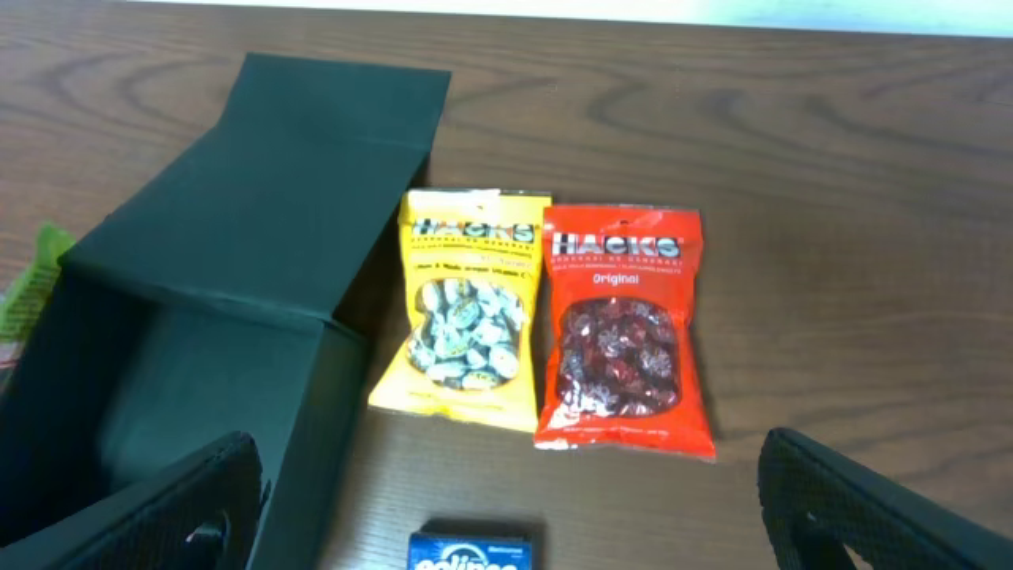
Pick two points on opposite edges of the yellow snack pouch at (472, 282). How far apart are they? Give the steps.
Physical size ≈ 16.5 cm
Edge pixels: (451, 417), (488, 191)
Size in the image = √((488 − 451)² + (417 − 191)²) = 229 px
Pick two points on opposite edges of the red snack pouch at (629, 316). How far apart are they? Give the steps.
Physical size ≈ 16.1 cm
Edge pixels: (625, 444), (634, 208)
Size in the image = √((634 − 625)² + (444 − 208)²) = 236 px
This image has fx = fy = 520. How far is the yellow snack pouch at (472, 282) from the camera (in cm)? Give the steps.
Distance from the camera = focal length × physical size / size in the image = 520 × 16.5 / 229 = 37.5 cm
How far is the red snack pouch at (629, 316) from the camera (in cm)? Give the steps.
Distance from the camera = focal length × physical size / size in the image = 520 × 16.1 / 236 = 35.5 cm
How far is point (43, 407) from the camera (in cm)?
33.9
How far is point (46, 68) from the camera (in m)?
0.503
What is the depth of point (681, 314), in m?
0.337
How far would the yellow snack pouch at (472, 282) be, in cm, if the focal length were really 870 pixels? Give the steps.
Distance from the camera = focal length × physical size / size in the image = 870 × 16.5 / 229 = 62.7 cm
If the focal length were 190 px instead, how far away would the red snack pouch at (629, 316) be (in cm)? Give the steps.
Distance from the camera = focal length × physical size / size in the image = 190 × 16.1 / 236 = 13.0 cm
